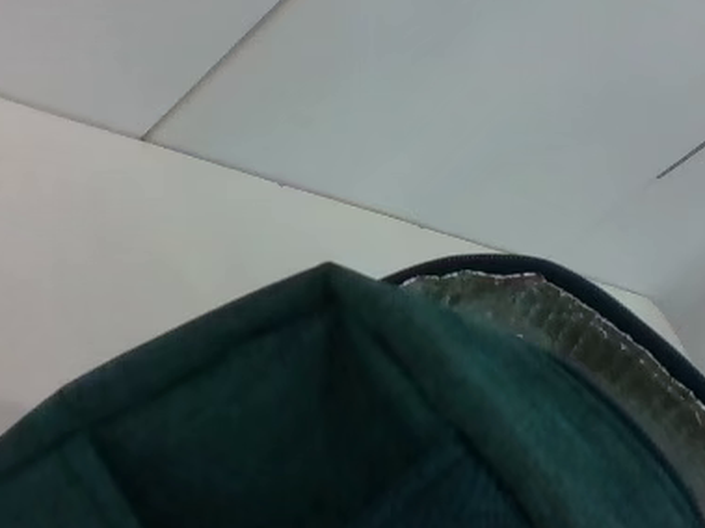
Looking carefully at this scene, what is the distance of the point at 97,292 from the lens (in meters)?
0.436

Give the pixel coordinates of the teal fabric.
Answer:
[356,527]

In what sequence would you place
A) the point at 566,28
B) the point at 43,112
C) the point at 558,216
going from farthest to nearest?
the point at 558,216
the point at 566,28
the point at 43,112

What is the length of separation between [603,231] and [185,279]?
41.1 centimetres

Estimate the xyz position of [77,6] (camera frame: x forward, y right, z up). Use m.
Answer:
(0.428, -0.102, 0.096)

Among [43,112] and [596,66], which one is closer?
[43,112]

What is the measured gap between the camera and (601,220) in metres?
0.790

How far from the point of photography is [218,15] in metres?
0.460

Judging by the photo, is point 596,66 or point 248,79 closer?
point 248,79

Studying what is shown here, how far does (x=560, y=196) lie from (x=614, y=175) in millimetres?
38

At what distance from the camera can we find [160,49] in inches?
18.28

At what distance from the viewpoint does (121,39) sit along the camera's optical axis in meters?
0.451

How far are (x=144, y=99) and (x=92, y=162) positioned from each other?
0.036 metres

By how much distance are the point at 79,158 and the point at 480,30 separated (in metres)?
0.195

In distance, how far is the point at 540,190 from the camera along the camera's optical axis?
71.2 centimetres

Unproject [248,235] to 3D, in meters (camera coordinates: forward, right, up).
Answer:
(0.543, -0.050, 0.014)

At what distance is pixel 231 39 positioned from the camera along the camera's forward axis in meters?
0.476

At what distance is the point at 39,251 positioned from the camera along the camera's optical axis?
16.69 inches
